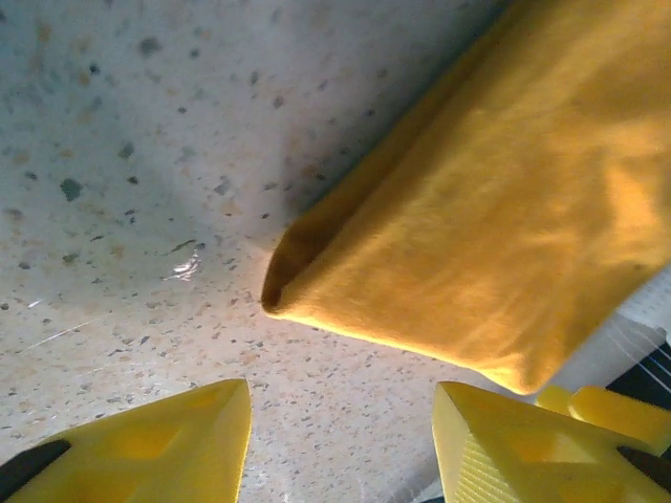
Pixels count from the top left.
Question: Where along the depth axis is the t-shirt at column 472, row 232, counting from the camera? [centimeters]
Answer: 11.1

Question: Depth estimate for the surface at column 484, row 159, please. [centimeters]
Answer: 9.3

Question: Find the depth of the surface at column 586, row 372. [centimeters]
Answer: 43.3

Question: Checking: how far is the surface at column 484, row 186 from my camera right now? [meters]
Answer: 0.100

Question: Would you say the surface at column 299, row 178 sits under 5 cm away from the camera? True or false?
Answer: false

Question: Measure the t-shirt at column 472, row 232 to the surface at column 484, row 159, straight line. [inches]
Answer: 0.9

